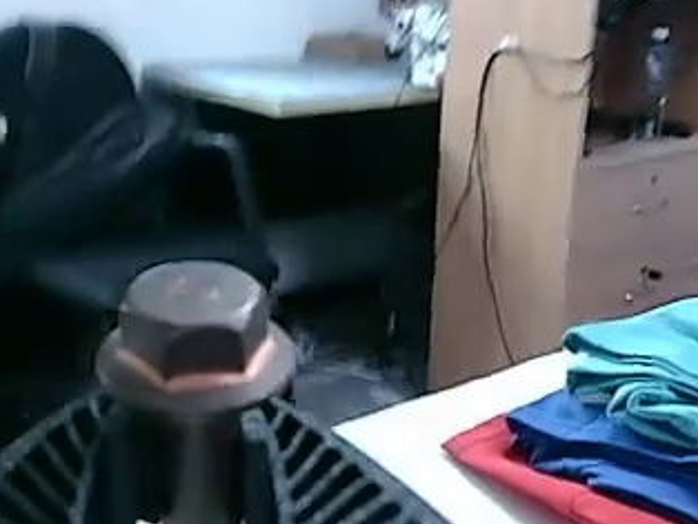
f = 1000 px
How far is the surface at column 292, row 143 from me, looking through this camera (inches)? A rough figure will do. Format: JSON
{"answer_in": 86}
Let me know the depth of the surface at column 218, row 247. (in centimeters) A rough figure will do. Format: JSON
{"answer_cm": 185}
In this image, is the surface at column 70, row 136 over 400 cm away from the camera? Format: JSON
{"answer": false}
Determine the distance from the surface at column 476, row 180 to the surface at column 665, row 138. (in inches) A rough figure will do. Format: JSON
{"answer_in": 14}
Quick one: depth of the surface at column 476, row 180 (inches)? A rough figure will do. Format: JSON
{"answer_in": 76}
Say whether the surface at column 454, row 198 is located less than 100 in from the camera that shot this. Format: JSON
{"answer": true}
